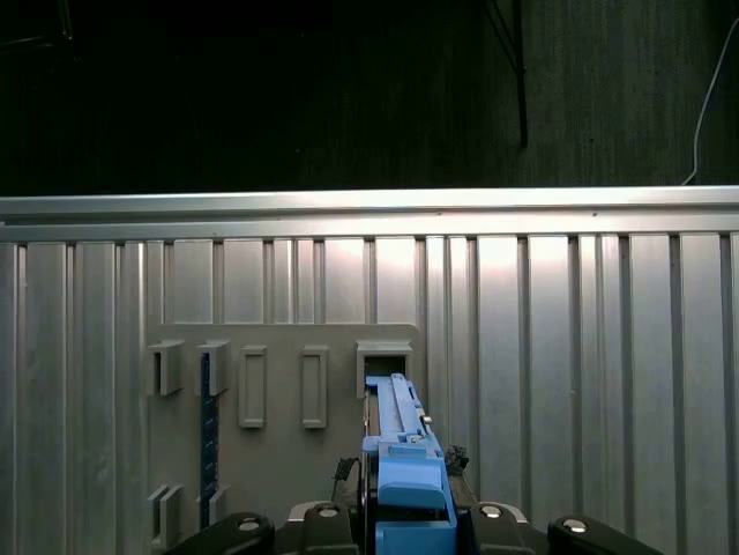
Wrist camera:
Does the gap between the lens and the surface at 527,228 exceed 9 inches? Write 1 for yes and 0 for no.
1
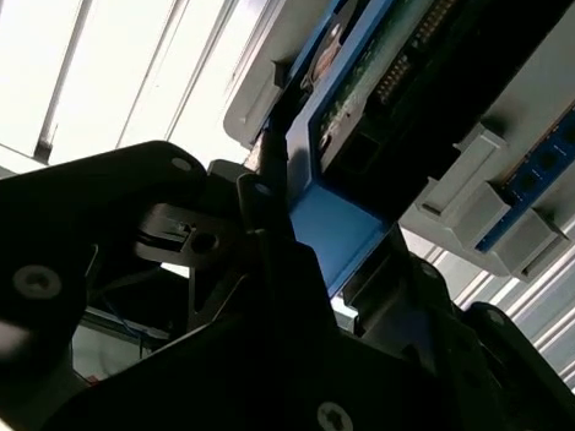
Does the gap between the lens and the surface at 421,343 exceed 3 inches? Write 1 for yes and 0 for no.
1
